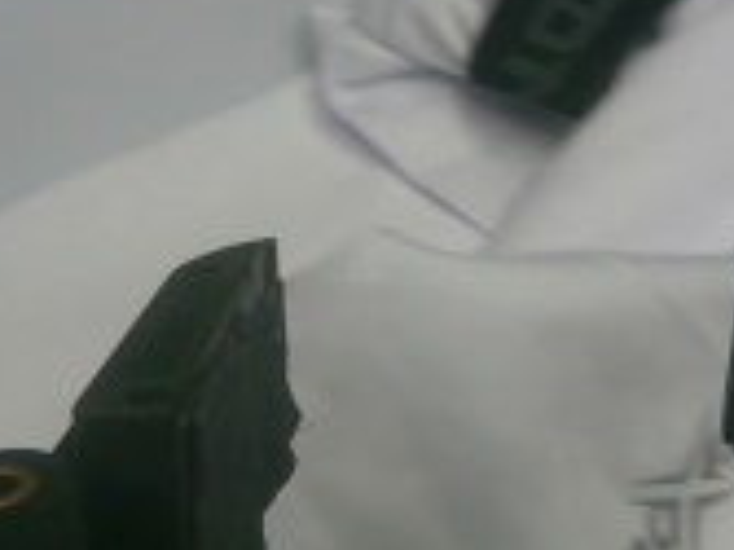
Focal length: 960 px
The depth of the point at (76,226) is 9 inches.
The depth of the point at (586,63) is 9 inches.
The depth of the point at (503,486) is 7 inches.
The depth of the point at (564,473) is 7 inches.
The depth of the point at (529,459) is 7 inches.
